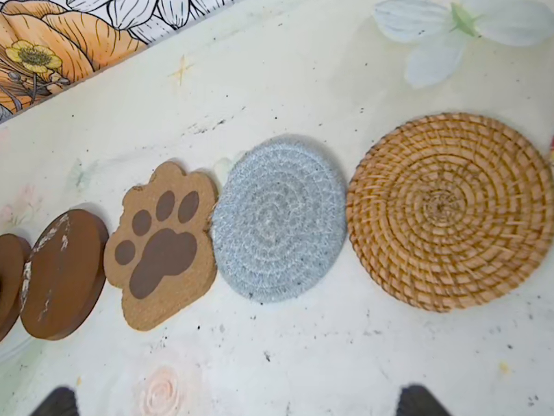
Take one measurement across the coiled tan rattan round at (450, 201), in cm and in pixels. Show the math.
Real size ≈ 10.3 cm
Edge pixels: (433, 115), (471, 306)
Size in the image = sqrt((471 - 433)^2 + (306 - 115)^2) = 195 px
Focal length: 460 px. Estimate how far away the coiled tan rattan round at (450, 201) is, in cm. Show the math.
Distance = focal length * real size / size in the image = 460 * 10.3 / 195 = 24.3 cm
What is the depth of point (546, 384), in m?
0.203
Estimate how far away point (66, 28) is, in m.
0.529
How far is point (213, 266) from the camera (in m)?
0.328
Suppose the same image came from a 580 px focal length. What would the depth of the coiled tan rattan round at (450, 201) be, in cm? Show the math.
Distance = focal length * real size / size in the image = 580 * 10.3 / 195 = 30.6 cm
